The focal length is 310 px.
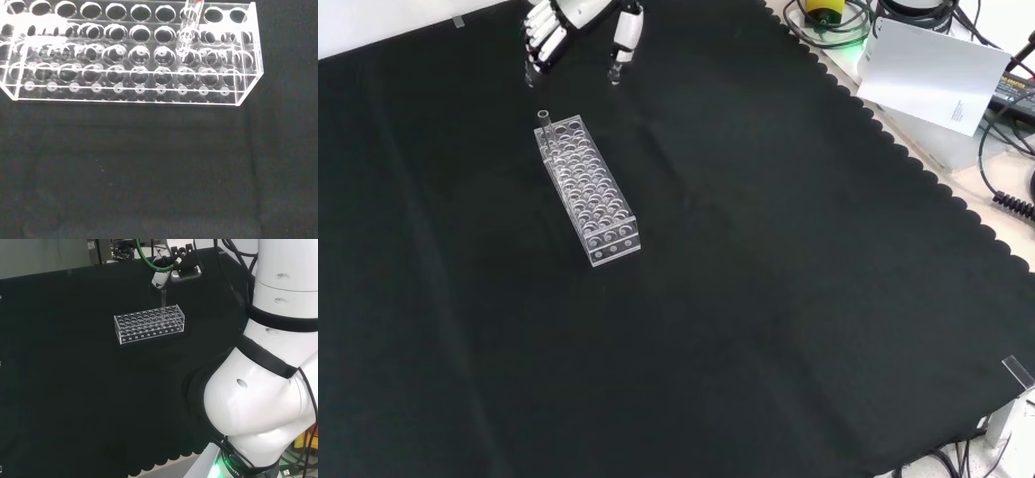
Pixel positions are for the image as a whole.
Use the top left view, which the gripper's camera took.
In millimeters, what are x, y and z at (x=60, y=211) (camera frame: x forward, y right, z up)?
(299, -93, -87)

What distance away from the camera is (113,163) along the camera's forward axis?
0.318 m

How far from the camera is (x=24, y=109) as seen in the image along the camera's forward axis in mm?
334

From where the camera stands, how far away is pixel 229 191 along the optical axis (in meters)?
0.313

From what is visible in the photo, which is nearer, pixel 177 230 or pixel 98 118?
pixel 177 230

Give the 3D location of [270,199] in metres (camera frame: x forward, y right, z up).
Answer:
(0.312, 0.112, -0.080)

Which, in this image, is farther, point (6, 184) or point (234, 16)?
point (234, 16)

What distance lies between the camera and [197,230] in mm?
298

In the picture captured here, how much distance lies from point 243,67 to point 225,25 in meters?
0.055

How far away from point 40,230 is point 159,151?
0.441 ft

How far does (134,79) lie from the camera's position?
0.326 meters

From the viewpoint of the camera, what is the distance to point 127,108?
340mm

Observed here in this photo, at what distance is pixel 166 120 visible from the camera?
1.105 feet

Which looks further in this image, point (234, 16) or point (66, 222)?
point (234, 16)

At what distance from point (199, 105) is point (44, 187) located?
0.596 feet

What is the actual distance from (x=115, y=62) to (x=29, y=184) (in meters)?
0.150

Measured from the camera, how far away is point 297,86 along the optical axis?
1.181 feet
